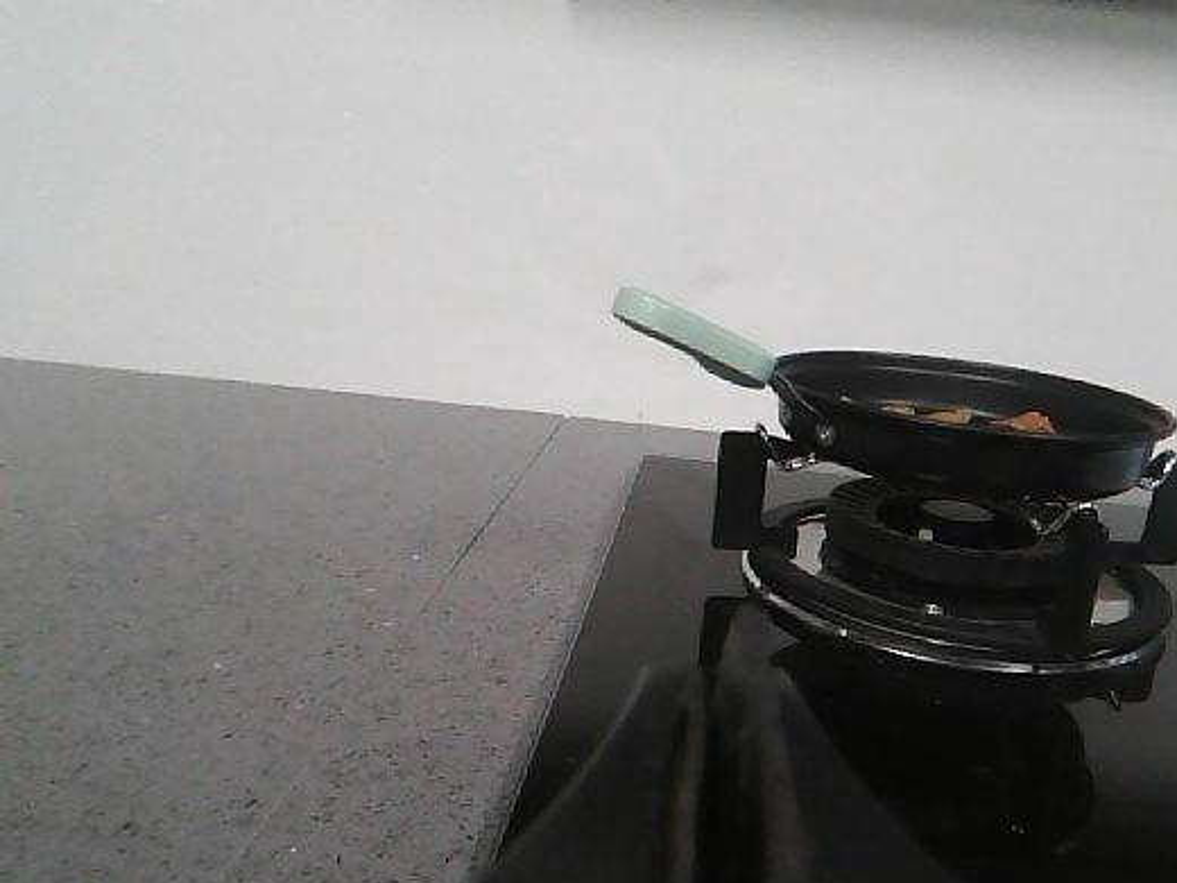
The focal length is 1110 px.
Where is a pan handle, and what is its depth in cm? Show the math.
Location: (691, 338)
Endpoints: (613, 299), (771, 378)
Span in the image = √((771 - 613)² + (378 - 299)²) = 177 px
Real span ≈ 6.4 cm
Depth = focal length · real span / span in the image = 1110 · 6.4 / 177 = 40.1 cm
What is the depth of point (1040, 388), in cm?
52.0
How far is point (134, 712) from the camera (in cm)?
33.1
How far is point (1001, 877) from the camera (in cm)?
28.6
